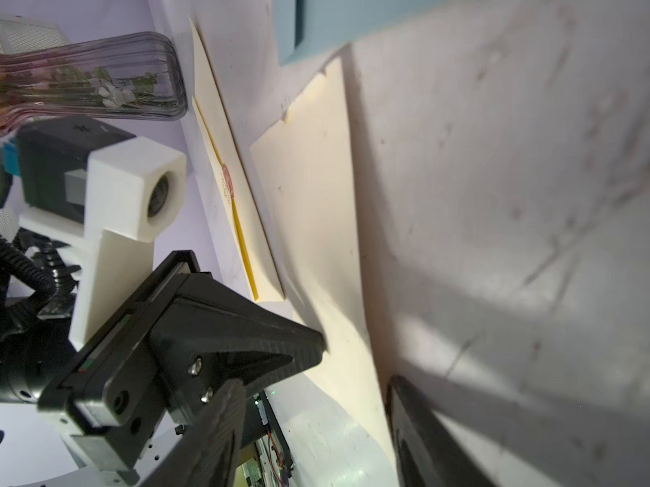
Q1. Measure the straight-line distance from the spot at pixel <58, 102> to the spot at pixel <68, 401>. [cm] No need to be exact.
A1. Around 37 centimeters.

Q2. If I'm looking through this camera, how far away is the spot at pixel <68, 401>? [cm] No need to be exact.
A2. Around 10 centimeters.

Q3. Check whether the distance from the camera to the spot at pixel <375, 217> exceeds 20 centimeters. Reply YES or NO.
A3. NO.

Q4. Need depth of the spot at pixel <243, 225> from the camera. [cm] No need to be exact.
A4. Around 25 centimeters.

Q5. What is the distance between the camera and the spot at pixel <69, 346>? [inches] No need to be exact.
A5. Around 5 inches.

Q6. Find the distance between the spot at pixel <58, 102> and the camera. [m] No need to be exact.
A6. Around 0.31 meters.

